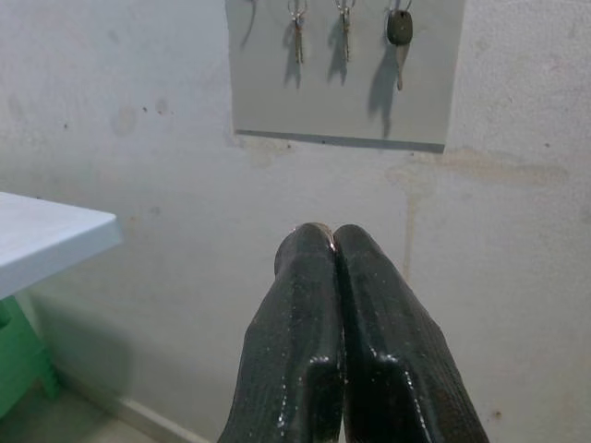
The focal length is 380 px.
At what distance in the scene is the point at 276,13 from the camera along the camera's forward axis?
46.0cm

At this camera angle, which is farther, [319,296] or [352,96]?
[352,96]

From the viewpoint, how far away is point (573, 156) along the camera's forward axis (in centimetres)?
37.1

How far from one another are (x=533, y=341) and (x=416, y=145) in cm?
27.3

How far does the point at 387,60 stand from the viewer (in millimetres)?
417

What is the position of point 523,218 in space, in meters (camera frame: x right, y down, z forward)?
(0.248, 0.002, 0.407)

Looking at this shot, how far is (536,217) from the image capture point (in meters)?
0.401

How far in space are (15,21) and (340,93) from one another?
684 millimetres

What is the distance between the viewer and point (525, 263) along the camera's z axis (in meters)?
0.420

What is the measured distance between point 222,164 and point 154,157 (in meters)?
0.147

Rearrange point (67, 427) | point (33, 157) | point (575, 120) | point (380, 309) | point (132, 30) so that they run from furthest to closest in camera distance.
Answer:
point (67, 427)
point (33, 157)
point (132, 30)
point (575, 120)
point (380, 309)

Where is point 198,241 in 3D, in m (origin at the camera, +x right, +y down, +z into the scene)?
(-0.177, 0.044, 0.652)

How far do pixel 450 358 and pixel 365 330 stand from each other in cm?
1.6

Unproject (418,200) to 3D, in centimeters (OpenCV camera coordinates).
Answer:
(14.8, -1.9, 45.4)

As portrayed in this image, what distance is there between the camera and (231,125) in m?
0.548

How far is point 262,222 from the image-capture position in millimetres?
574

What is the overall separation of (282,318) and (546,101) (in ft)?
1.362

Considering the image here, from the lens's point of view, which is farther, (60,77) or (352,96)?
(60,77)

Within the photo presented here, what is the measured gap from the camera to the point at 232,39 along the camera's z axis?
0.502 meters

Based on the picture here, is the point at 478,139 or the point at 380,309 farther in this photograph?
the point at 478,139

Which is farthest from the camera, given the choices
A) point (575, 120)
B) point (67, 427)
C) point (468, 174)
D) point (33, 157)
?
point (67, 427)

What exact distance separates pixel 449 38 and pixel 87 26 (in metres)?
0.586

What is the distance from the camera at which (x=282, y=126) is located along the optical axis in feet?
1.664
